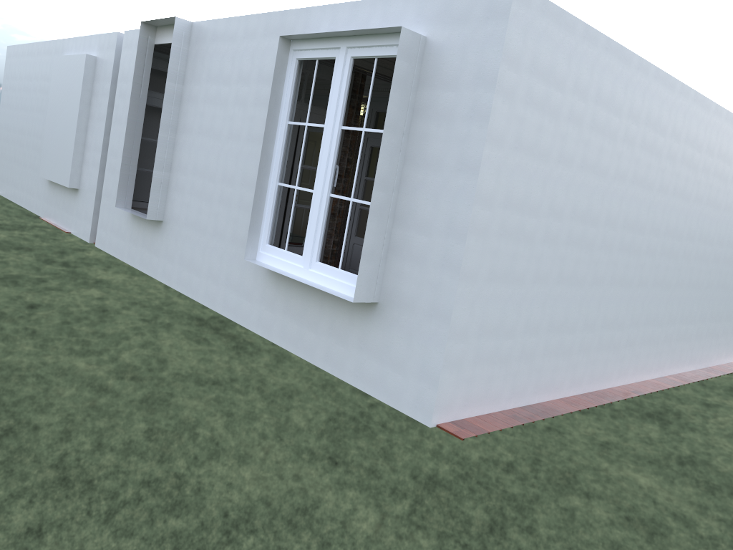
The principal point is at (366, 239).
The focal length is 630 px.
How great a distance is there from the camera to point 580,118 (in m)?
4.90

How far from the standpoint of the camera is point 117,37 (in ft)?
29.1

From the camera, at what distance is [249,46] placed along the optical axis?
20.8 ft

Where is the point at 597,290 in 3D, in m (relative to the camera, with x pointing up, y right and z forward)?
(-0.45, 2.05, 5.62)

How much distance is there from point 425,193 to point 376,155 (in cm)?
467

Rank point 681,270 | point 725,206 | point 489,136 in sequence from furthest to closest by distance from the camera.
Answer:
point 725,206, point 681,270, point 489,136

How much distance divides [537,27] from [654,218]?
8.99 ft

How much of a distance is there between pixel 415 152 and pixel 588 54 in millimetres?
1537

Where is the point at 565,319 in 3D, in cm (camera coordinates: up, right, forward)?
(-67, 167, 533)

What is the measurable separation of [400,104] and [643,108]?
241 cm

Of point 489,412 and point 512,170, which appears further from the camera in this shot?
point 489,412

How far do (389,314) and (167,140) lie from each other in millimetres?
3988

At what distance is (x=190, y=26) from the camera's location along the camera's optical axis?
725 centimetres

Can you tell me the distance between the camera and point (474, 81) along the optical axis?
168 inches

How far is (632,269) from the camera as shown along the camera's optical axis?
6020 mm

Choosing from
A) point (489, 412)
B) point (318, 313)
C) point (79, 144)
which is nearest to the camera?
point (489, 412)

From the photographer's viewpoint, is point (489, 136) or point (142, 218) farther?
point (142, 218)

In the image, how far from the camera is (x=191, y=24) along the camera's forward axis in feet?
23.8

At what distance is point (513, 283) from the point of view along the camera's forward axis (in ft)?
15.4

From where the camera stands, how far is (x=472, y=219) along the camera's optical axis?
4.23m

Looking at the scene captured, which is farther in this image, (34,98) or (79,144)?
(34,98)

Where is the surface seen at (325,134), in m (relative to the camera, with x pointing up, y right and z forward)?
(0.85, -0.34, 5.19)

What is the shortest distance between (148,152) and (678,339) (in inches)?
292
